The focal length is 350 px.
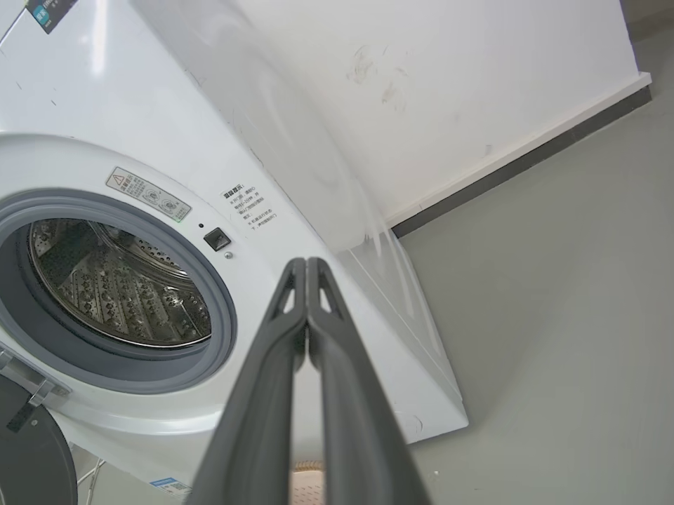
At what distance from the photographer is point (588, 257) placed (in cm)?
66.5

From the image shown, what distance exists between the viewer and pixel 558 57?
0.810 metres

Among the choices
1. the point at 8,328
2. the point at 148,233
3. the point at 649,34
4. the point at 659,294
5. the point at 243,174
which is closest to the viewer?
the point at 243,174

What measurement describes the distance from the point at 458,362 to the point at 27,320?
70.6 cm

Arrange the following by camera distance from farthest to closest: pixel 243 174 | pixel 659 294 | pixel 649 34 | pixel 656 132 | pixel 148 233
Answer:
1. pixel 649 34
2. pixel 656 132
3. pixel 659 294
4. pixel 148 233
5. pixel 243 174

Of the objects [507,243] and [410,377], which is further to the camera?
[507,243]

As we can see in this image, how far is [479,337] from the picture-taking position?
67.3cm

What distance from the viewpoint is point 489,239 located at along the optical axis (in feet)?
2.789

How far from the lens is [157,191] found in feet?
1.085

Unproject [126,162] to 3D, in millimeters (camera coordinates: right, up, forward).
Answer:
(-202, 87, 312)

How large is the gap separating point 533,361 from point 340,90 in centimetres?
70.0

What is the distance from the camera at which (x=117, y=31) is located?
0.788 ft

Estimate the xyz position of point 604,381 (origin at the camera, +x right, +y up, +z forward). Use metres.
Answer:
(0.373, -0.181, 0.507)

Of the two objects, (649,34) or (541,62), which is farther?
(649,34)

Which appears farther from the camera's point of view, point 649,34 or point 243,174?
point 649,34

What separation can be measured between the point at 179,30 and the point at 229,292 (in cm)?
27.0

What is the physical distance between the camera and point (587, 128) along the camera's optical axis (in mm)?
886

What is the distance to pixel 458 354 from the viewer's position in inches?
26.55

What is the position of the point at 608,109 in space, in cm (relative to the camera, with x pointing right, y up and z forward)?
(64.9, 34.3, 86.6)

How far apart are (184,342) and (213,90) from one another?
0.441 metres

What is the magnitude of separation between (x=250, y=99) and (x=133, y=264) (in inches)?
24.53

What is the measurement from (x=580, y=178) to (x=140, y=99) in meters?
0.897

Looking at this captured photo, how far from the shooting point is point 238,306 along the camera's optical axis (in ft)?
1.370
